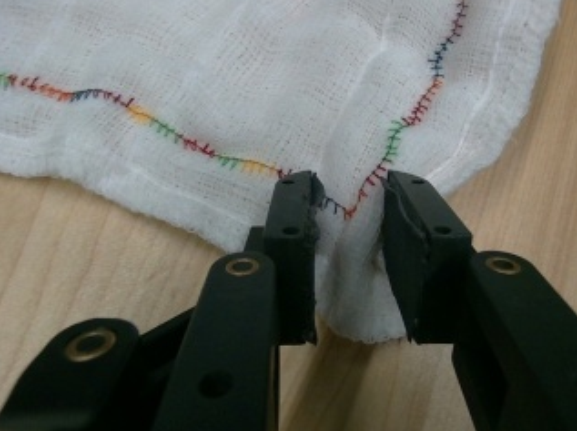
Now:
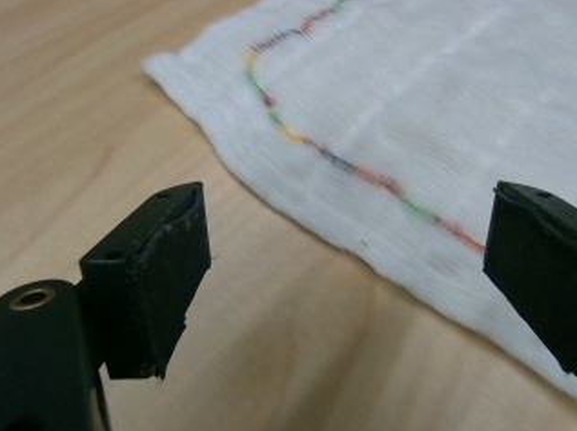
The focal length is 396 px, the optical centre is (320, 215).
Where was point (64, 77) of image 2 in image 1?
out of view
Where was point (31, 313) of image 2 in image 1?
on the gripper
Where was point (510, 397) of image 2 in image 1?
[155, 257]
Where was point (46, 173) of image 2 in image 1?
out of view
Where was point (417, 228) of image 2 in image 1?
[40, 112]
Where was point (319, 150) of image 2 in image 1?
out of view
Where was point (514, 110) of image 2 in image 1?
out of view
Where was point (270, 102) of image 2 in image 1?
out of view
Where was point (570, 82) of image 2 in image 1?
out of view
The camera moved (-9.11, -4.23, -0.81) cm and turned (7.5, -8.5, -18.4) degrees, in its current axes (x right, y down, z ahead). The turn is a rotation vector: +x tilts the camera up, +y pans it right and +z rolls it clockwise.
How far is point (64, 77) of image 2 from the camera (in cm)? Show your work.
In image 1: out of view, so can't triangulate
Estimated depth ≈ 16.9 cm
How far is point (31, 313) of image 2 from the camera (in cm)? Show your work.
In image 1: it moves with the camera, so can't triangulate
Estimated depth ≈ 6.3 cm
